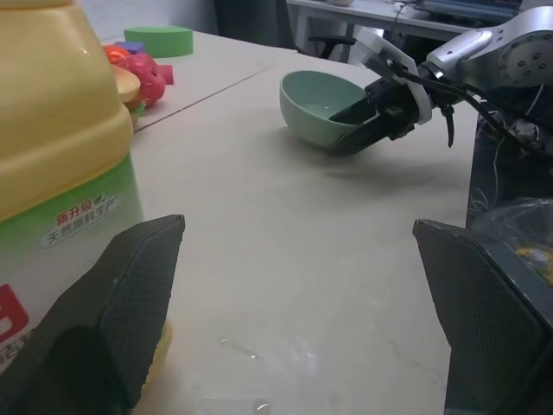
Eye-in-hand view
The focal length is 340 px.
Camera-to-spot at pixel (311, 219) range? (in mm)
approximately 310 millimeters
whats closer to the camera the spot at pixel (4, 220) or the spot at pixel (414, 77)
the spot at pixel (4, 220)
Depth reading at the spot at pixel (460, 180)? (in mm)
approximately 391 millimeters
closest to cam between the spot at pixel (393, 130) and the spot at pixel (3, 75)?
the spot at pixel (3, 75)
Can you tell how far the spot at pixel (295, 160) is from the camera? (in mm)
approximately 386 millimeters
